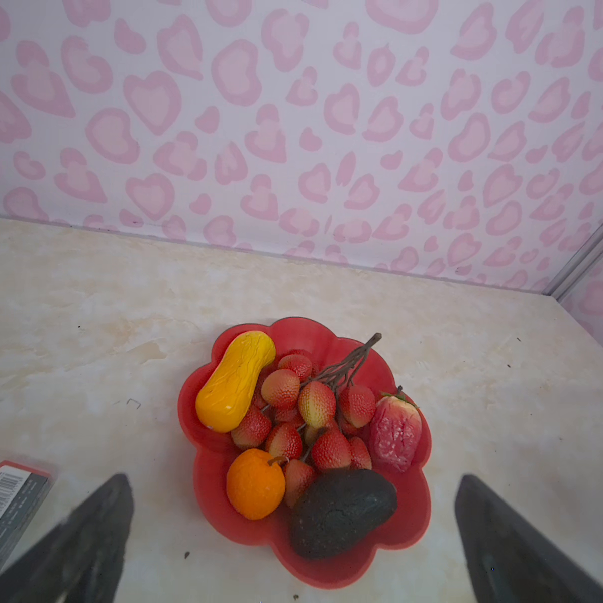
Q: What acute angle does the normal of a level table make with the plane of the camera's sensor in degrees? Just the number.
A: 38
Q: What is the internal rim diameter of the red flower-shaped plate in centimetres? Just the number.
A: 23
